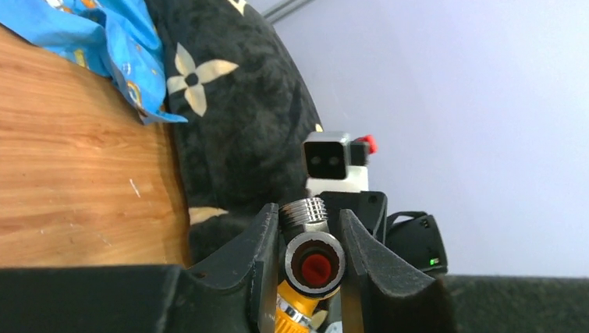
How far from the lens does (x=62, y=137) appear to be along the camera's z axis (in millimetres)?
394

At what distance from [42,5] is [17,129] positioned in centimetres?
16.6

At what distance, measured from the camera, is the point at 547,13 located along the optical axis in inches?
26.42

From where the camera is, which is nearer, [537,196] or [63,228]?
[63,228]

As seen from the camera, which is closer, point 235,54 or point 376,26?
point 235,54

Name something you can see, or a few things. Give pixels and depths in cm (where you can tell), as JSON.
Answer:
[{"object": "silver T-shaped fitting", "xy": [314, 264], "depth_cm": 11.7}, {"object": "spout", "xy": [295, 320]}]

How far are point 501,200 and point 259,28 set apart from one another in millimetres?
601

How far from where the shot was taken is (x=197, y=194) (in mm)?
500

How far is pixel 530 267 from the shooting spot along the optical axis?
2.175ft

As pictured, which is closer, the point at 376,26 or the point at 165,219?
the point at 165,219

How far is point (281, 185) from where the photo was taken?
485 mm

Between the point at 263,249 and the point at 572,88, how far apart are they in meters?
0.818

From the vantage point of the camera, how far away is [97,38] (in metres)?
0.458

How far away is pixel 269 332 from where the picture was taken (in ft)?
0.302

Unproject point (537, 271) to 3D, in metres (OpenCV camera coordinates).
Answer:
(0.502, 0.216, 0.658)

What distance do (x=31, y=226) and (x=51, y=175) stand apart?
61 mm

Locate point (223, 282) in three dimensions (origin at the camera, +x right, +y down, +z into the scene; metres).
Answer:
(-0.014, 0.023, 0.068)

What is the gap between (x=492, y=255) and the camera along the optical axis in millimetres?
690
